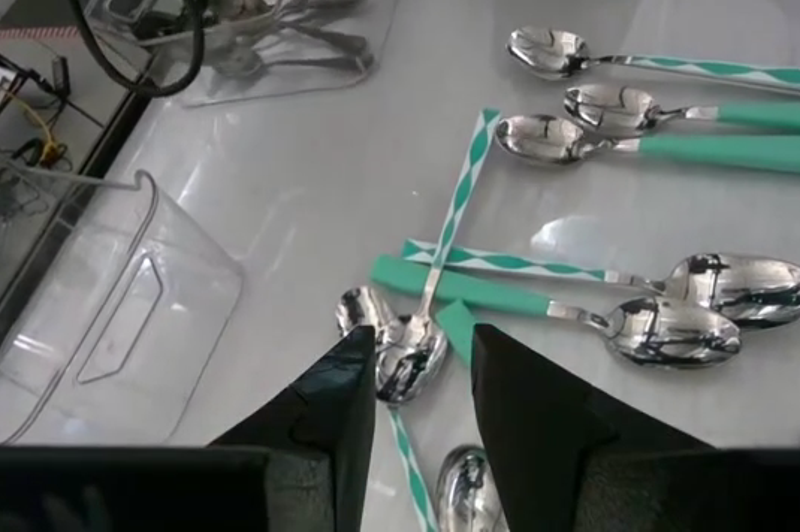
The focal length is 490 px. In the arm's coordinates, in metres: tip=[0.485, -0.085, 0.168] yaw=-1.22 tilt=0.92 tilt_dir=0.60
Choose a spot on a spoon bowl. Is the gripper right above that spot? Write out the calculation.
Spoon bowl: pixel (410, 360)
Spot straight below the gripper: (494, 461)
Error right in the picture ~ -0.039 m
Error up in the picture ~ 0.054 m
Picture right, in the arm's axes = (cos(yaw), sin(yaw)) = (cos(-1.22), sin(-1.22)) = (0.344, -0.939)
Picture up, in the arm's axes = (-sin(yaw), cos(yaw)) = (0.939, 0.344)
Move = error right * picture right + error up * picture up = -0.039 * (0.344, -0.939) + 0.054 * (0.939, 0.344) = (0.037, 0.055) m
Goal = tip + move = (0.485, -0.085) + (0.037, 0.055) = (0.522, -0.030) m
Length of the move = sqrt(0.037**2 + 0.055**2) = 0.066 m
Lined up (within 0.02 m)? 0.066 >= 0.02, so no
